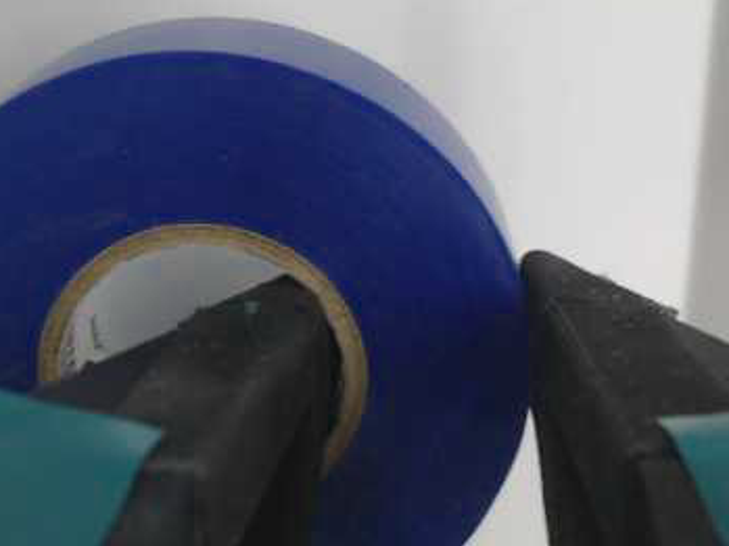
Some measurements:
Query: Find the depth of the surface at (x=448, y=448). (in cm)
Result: 15.1 cm from the camera.
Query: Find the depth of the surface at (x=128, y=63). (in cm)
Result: 13.1 cm from the camera.
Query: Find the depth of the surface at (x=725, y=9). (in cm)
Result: 17.3 cm from the camera.
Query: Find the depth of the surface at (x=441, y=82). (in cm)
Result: 18.0 cm from the camera.
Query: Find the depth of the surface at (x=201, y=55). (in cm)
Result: 13.1 cm from the camera.
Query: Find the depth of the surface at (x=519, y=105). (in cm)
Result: 17.9 cm from the camera.
